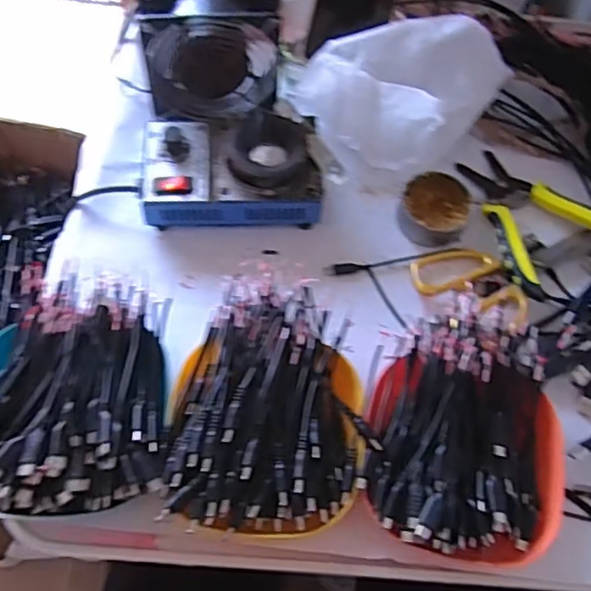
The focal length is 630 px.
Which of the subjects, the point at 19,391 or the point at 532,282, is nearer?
the point at 19,391

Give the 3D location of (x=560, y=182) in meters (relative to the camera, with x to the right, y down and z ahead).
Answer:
(0.246, -0.105, 0.585)

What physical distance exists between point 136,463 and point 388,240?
0.920 feet

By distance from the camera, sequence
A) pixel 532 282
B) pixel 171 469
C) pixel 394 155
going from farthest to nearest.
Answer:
1. pixel 394 155
2. pixel 532 282
3. pixel 171 469

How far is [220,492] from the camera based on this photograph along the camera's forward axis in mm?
403

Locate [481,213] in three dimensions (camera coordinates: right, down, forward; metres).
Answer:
(0.164, -0.073, 0.555)

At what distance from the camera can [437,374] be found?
44.7 centimetres

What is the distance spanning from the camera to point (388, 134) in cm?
56.2

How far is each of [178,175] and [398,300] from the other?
209 millimetres

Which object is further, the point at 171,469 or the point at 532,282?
the point at 532,282

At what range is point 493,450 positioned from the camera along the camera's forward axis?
432 mm

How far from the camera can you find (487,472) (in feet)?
1.39

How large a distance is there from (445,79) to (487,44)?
1.74 inches

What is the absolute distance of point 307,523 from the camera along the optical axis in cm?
41.8

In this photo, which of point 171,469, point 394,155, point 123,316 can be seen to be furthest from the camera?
point 394,155

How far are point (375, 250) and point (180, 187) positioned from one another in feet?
0.57

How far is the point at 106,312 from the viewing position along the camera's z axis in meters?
0.46

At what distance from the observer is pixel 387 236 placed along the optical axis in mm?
554

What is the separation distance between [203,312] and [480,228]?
254 millimetres

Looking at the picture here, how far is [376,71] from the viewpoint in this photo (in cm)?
56.8

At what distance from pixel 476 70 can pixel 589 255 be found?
0.617 feet

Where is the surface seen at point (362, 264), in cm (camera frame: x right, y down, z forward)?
(5.8, -2.7, 54.4)

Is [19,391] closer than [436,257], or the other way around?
[19,391]
